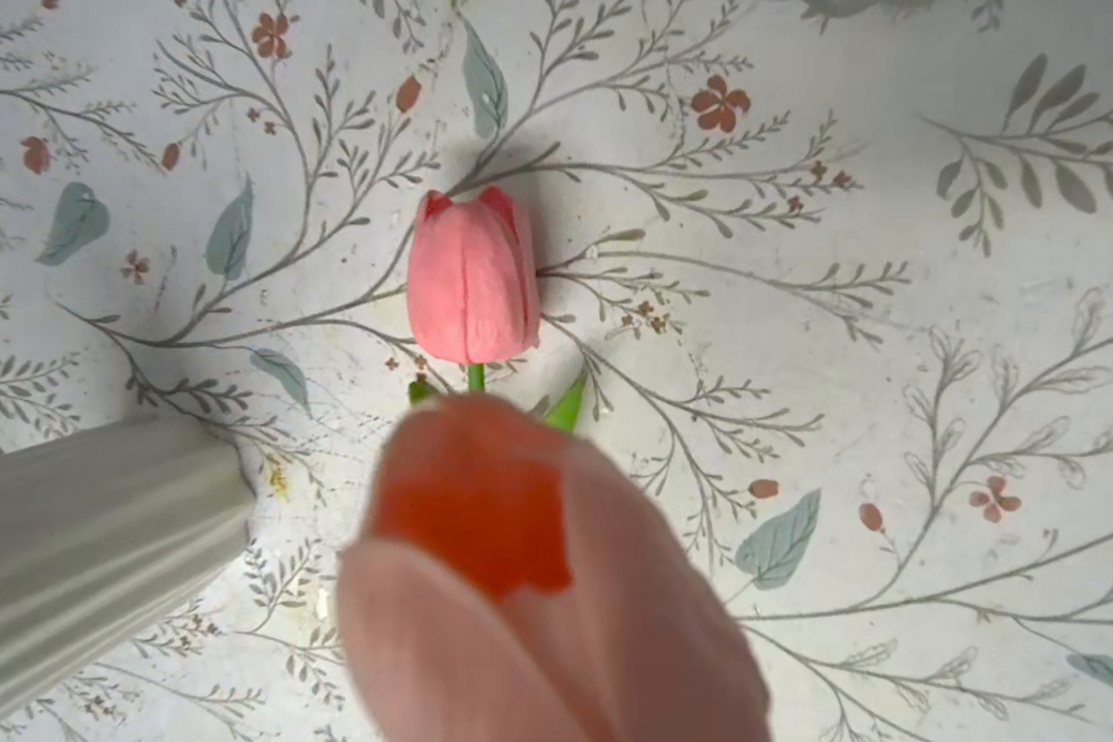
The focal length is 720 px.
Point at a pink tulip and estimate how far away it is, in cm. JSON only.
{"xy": [470, 252], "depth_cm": 18.4}
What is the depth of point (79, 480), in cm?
20.1
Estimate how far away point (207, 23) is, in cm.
22.4
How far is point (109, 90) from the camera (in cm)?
23.5
